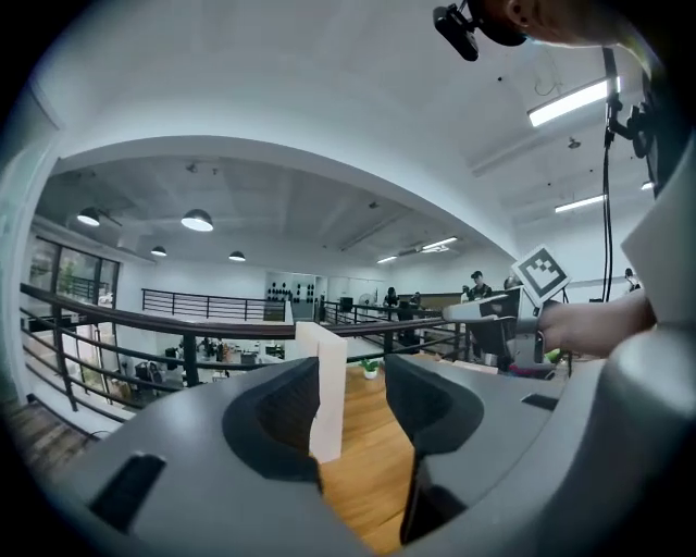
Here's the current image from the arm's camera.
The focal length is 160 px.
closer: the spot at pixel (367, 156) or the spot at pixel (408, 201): the spot at pixel (367, 156)
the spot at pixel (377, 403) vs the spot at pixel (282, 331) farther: the spot at pixel (282, 331)
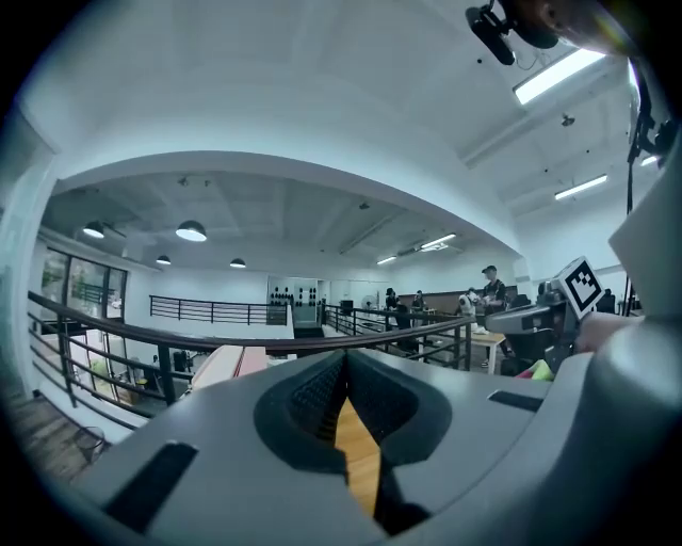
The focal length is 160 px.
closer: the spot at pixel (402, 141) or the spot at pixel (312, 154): the spot at pixel (312, 154)
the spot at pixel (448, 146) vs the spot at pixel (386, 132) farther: the spot at pixel (448, 146)
